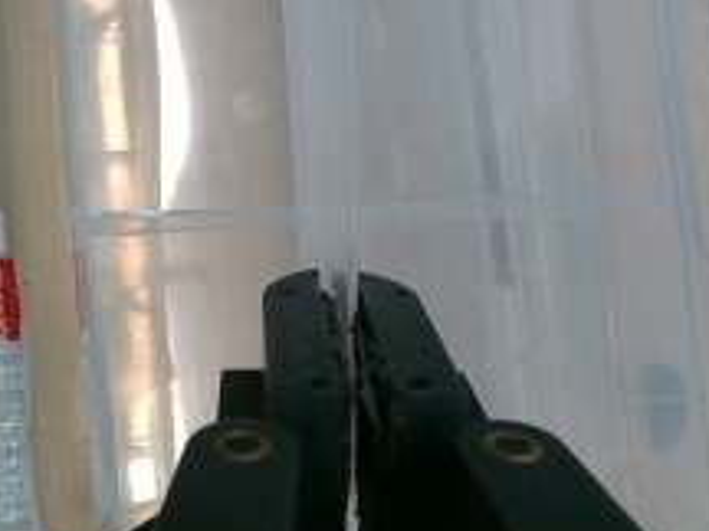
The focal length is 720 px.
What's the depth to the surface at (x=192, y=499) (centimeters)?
Roughly 6.4 cm
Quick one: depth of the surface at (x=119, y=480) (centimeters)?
Roughly 26.4 cm
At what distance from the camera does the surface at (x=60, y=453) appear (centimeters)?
Roughly 25.6 cm
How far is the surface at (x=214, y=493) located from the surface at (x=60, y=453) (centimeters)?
Roughly 22.0 cm
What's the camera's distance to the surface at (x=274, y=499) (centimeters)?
Roughly 6.5 cm
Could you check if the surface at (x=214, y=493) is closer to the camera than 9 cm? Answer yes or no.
Yes
